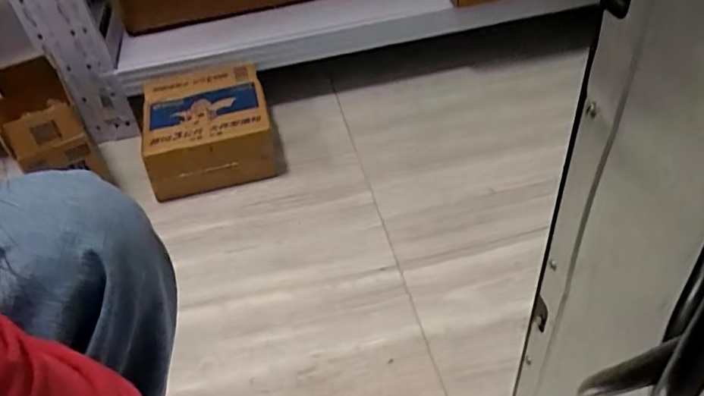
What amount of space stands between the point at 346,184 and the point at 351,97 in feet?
0.93

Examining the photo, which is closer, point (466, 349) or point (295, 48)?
point (466, 349)

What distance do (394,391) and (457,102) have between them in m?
0.58

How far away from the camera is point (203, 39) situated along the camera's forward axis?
3.492 ft

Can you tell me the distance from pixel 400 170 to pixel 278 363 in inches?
14.67

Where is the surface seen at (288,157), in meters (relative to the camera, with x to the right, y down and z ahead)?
(-0.110, -0.071, 0.969)

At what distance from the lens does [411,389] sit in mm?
624

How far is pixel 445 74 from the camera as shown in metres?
1.09

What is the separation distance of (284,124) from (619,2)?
852 mm

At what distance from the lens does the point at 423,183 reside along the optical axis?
2.851 feet

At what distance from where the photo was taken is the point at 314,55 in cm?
105.1

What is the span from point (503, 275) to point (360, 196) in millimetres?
257

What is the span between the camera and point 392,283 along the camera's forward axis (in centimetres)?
73.8

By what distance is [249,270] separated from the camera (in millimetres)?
783

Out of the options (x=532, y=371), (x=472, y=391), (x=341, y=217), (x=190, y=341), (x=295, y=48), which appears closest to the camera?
(x=532, y=371)

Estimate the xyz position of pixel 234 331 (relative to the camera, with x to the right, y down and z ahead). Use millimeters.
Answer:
(-150, 171, 713)

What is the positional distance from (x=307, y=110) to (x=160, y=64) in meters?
0.30

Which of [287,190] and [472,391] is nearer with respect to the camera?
[472,391]

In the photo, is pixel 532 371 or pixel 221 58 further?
pixel 221 58

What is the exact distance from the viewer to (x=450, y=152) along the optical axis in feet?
3.00

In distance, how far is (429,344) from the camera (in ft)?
2.20

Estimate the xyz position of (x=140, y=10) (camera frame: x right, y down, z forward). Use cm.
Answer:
(-40.6, -36.1, 106.8)

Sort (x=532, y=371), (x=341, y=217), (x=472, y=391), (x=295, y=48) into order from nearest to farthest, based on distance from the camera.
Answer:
(x=532, y=371)
(x=472, y=391)
(x=341, y=217)
(x=295, y=48)
